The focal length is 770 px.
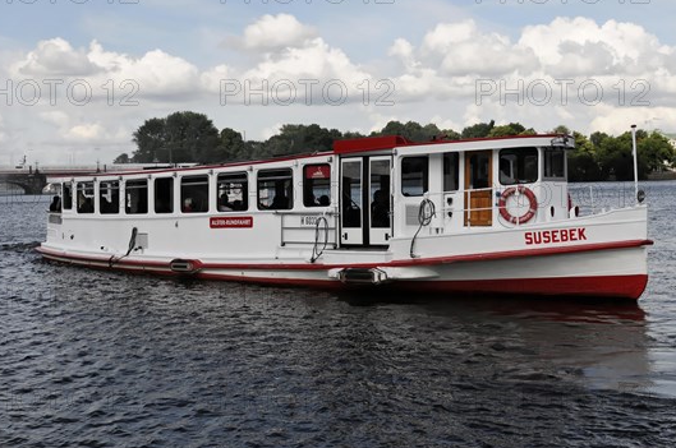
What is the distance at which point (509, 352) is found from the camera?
45.2 feet

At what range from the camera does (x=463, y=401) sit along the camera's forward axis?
36.2 feet

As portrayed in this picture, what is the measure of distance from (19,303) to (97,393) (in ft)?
34.3

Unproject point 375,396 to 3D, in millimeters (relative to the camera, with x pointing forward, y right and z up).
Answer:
(11489, 551, -2563)

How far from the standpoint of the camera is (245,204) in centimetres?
2262

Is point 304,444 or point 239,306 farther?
point 239,306

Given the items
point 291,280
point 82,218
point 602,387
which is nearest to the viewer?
point 602,387

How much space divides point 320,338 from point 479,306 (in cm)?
448

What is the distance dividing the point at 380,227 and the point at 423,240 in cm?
167

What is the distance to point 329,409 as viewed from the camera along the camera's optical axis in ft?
35.9

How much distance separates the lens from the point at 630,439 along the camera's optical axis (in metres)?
9.38

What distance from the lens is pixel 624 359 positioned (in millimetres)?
13271

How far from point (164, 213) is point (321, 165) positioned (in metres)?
6.65

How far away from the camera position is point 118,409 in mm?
11225

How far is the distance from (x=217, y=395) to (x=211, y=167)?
12.7m

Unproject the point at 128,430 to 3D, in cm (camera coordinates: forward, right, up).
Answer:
(1028, -278, -275)

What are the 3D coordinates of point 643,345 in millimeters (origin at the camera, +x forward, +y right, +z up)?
(14373, 5692, -2263)

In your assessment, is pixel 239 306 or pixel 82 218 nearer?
pixel 239 306

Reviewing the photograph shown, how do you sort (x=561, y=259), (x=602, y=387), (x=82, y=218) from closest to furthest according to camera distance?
1. (x=602, y=387)
2. (x=561, y=259)
3. (x=82, y=218)

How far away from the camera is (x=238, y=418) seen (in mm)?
10599

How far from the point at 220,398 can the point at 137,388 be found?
63.7 inches

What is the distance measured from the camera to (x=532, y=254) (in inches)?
696
